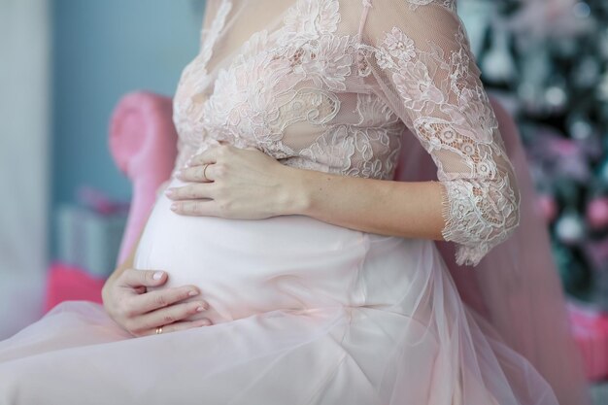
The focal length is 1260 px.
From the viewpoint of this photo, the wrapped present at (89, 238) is 3.8 m away.
